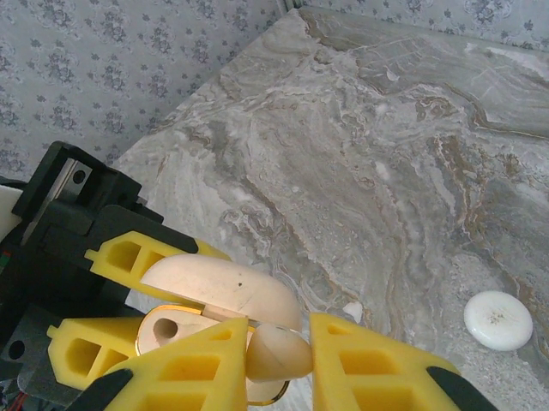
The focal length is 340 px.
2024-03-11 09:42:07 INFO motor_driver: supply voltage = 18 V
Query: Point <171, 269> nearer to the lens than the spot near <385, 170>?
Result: yep
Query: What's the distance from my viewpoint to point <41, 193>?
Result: about 5 in
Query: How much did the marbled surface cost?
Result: Can't tell from the photo.
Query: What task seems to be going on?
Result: Grippers handling a small pale object.
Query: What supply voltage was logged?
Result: The logged supply voltage was 18 V.
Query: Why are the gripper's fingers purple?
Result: They're yellow, not purple.
